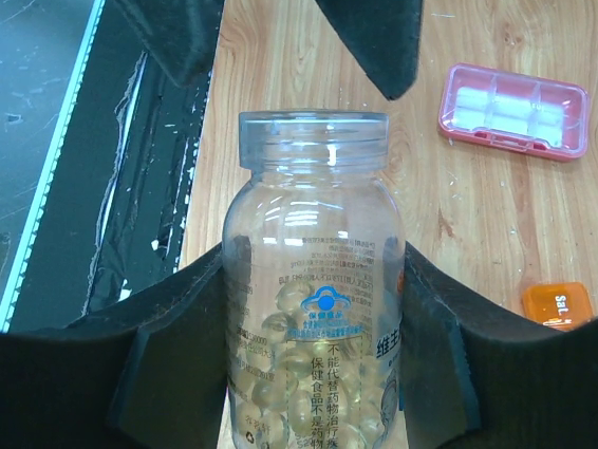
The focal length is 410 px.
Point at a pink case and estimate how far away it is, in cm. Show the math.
Location: (522, 113)
Endpoints: (444, 97), (586, 126)
Size in the image = sqrt((586 - 444)**2 + (126 - 97)**2) = 145 px
Actual size ~ 11.4 cm
Depth = focal length * actual size / size in the image = 410 * 11.4 / 145 = 32.2 cm
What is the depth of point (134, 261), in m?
0.31
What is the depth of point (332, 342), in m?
0.09
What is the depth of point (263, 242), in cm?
9.5
